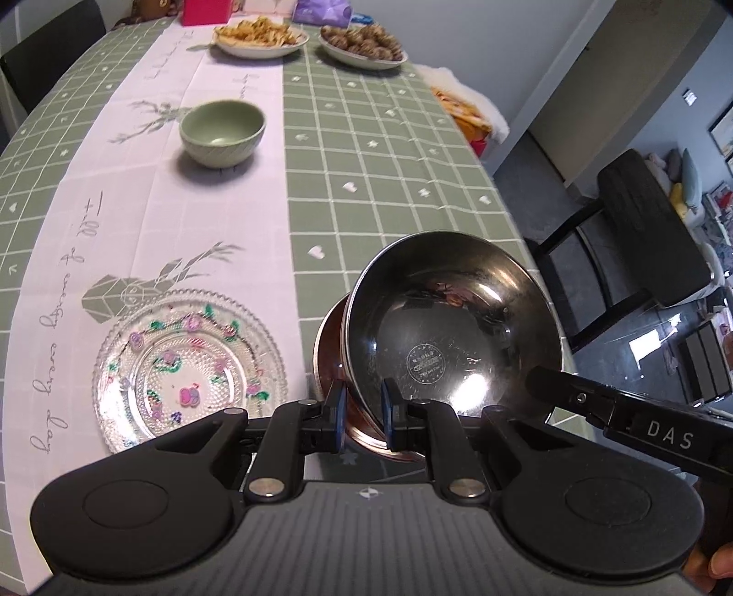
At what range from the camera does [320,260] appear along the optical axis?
32.4cm

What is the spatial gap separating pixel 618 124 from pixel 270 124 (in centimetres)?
234.9

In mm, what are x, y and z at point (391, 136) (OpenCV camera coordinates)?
(36, -250, 462)

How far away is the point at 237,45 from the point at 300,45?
0.389ft

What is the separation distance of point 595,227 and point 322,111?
2.369 m

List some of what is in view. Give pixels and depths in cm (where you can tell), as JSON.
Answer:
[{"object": "green-checked bench", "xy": [390, 184], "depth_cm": 40.7}, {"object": "orange-sided steel bowl", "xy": [454, 335], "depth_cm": 20.1}, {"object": "green ceramic bowl", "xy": [222, 131], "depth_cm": 34.5}, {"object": "glass plate", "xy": [183, 367]}]

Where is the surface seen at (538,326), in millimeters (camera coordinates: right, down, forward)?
(102, 12, 187)

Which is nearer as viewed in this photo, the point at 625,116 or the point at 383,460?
the point at 383,460

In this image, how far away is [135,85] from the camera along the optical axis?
379mm

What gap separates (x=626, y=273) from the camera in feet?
6.413

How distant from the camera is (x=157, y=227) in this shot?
11.26 inches

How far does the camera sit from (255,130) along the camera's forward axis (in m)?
0.339

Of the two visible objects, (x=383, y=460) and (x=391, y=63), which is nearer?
(x=383, y=460)

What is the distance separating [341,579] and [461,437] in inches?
2.01

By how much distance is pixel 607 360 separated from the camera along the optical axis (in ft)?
4.954

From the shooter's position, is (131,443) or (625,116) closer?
(131,443)

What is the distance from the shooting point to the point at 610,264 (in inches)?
74.97

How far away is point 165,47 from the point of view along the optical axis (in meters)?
0.458
